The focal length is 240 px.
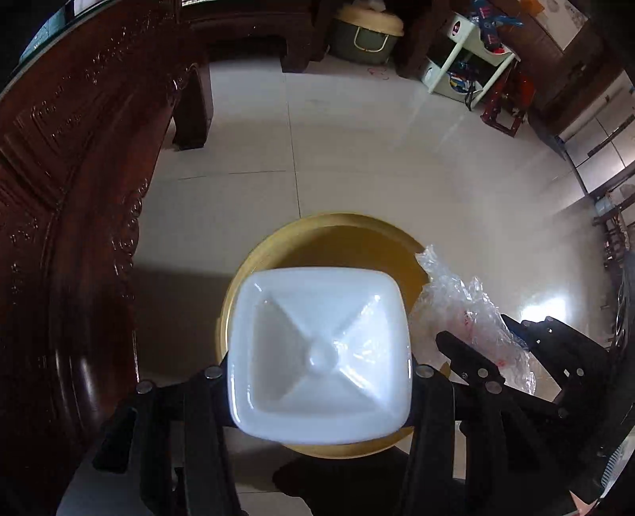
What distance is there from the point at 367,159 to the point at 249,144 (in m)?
0.34

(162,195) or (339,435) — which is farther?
(162,195)

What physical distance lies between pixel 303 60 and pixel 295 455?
4.088 feet

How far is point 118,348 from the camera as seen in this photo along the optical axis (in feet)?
0.53

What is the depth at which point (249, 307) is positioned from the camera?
8.0 centimetres

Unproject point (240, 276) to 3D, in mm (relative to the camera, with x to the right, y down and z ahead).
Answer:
(-78, 11, 233)

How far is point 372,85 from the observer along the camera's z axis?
2.700 ft

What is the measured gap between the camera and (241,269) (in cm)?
23.4

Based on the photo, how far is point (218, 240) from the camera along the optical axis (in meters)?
0.51

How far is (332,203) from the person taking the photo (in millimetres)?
596

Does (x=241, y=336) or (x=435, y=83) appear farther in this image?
(x=435, y=83)

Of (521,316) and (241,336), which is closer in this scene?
(241,336)

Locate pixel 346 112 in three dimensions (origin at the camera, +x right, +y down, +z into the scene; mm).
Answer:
(96, -527, 722)

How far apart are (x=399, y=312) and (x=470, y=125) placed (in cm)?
134.4

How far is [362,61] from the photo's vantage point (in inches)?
33.29

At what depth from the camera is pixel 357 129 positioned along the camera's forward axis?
27.65 inches

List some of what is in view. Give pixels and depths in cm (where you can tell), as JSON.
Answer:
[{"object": "carved dark wooden bench", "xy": [79, 179]}, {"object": "white plastic bottle", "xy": [320, 353], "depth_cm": 7.3}, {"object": "tiled floor", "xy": [357, 159], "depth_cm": 65.8}]

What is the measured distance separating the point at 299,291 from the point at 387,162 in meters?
0.71
